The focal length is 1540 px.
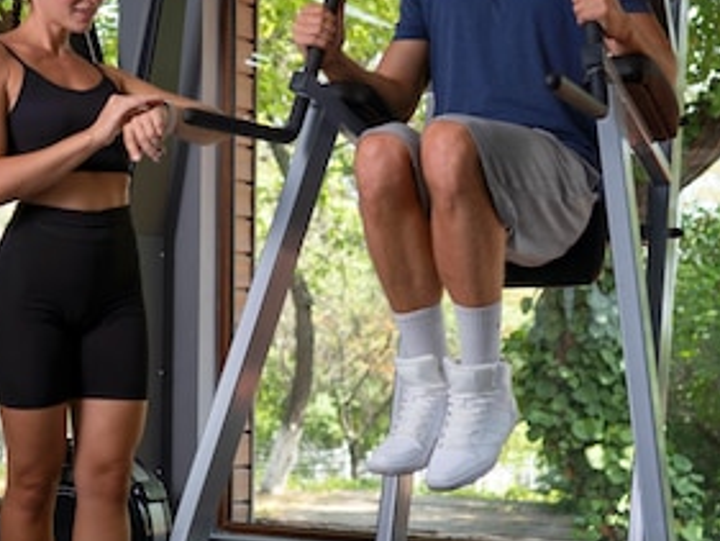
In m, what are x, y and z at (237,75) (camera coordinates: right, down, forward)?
(-0.37, -0.59, 4.61)

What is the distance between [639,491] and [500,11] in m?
0.97

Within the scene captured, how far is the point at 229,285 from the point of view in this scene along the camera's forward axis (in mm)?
4567

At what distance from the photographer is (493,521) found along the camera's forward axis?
4.16 m

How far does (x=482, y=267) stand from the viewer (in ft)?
9.21

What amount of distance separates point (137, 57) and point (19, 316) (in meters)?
1.38

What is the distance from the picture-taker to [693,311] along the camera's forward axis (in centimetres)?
398

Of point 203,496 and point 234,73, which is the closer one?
point 203,496

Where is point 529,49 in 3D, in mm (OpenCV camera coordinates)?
(325, -426, 3008)

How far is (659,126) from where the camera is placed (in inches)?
116

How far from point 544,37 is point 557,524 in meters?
1.57

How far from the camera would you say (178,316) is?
4.52 m

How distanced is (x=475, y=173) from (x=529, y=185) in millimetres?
143

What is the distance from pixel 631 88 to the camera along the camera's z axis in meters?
2.79

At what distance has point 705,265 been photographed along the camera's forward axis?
3962mm

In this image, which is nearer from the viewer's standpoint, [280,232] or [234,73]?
[280,232]

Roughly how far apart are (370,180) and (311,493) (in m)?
1.73

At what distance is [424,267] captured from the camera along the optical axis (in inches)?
114

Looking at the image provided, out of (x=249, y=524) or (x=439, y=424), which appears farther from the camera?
(x=249, y=524)

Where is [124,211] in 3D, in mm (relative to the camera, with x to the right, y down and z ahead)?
(-504, -126, 3266)

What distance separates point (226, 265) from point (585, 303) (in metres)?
1.09
